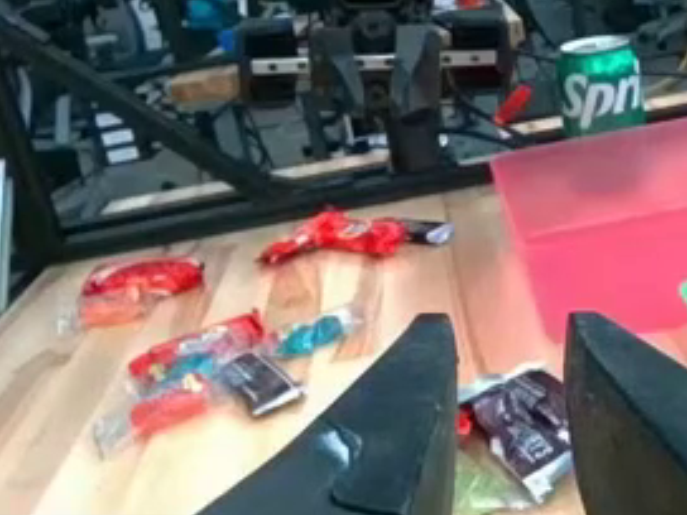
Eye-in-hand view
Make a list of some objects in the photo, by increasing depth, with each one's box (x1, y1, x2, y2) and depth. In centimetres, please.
1. dark snack packet: [462, 369, 571, 502], 39.3 cm
2. red snack packet: [129, 389, 210, 439], 46.4 cm
3. dark snack packet: [217, 353, 303, 417], 47.1 cm
4. red snack packet: [129, 311, 265, 379], 53.6 cm
5. green soda can: [556, 35, 644, 136], 62.9 cm
6. dark snack packet: [394, 220, 452, 245], 66.3 cm
7. red snack packet: [260, 210, 407, 265], 68.9 cm

